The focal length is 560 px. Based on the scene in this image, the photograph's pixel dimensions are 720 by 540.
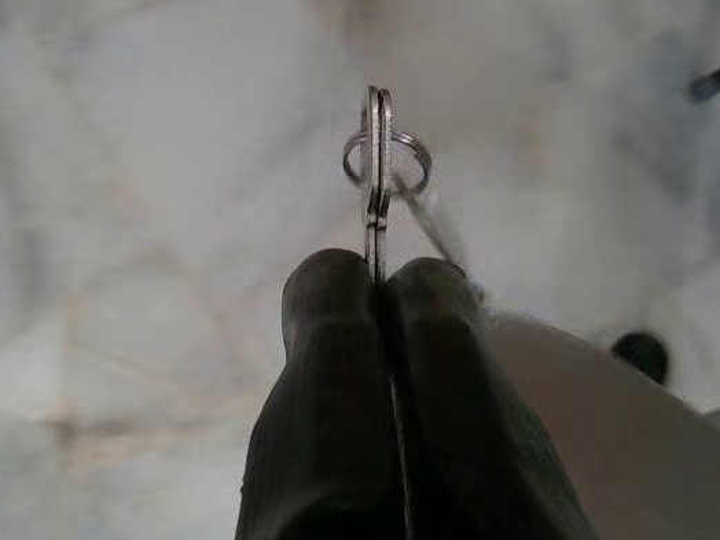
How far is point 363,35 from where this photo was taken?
2.053 ft

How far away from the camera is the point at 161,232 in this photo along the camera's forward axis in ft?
2.044

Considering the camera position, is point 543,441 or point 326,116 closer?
point 543,441

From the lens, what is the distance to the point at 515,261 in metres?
0.635

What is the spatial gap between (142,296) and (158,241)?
66 millimetres

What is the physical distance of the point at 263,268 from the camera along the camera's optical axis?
631mm

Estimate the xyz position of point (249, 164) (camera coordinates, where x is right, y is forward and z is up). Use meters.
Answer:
(-0.126, 0.625, 0.119)

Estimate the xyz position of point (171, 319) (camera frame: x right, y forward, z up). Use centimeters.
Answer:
(-21.7, 62.8, -5.7)

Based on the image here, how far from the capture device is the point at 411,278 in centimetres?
8.7

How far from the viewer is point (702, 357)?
64.5 cm

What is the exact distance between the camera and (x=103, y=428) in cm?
63.0

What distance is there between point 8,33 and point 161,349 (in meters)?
0.407

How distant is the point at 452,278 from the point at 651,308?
0.640m

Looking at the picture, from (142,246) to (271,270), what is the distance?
0.492 ft

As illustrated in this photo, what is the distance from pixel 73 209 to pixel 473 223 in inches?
17.96

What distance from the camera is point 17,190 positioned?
24.61 inches

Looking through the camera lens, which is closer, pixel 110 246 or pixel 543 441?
pixel 543 441

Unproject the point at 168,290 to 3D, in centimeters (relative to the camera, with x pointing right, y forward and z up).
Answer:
(-22.0, 62.5, -2.4)

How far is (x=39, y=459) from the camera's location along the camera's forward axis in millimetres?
632

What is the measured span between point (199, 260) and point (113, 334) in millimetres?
132

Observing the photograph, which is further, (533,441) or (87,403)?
(87,403)
